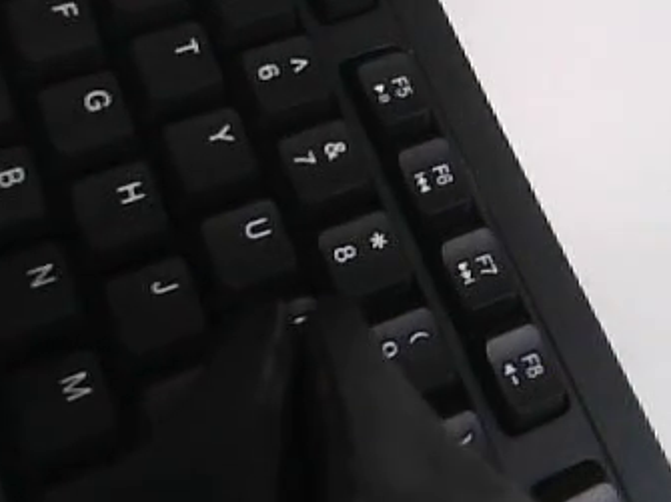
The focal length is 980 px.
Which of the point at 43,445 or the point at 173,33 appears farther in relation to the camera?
the point at 173,33

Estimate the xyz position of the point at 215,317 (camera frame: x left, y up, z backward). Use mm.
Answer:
(21, -12, -174)

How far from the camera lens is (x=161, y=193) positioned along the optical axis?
0.179 m

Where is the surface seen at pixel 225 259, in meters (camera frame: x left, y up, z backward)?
(0.020, -0.001, -0.175)

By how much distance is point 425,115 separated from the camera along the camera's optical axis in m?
0.192

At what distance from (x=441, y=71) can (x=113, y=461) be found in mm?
97

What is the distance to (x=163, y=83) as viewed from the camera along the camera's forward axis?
0.182 meters

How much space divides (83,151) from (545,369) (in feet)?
0.300

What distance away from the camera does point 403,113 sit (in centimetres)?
19.0

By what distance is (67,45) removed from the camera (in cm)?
18.0

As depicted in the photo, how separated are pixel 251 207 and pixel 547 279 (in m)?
0.057

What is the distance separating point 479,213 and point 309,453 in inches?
3.77

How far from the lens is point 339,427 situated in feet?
0.287

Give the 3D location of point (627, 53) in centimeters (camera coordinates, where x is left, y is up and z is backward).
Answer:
(-6.9, 4.7, -23.6)

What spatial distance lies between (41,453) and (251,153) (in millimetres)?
63

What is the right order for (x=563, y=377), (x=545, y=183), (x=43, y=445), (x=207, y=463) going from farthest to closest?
1. (x=545, y=183)
2. (x=563, y=377)
3. (x=43, y=445)
4. (x=207, y=463)

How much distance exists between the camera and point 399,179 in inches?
7.35

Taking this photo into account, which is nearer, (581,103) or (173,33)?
(173,33)

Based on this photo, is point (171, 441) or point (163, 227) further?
point (163, 227)

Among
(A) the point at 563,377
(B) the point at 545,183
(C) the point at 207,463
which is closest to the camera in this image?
(C) the point at 207,463

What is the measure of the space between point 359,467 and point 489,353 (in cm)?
10.3

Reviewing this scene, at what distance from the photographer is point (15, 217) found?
6.69 inches

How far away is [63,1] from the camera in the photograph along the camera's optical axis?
7.15 inches
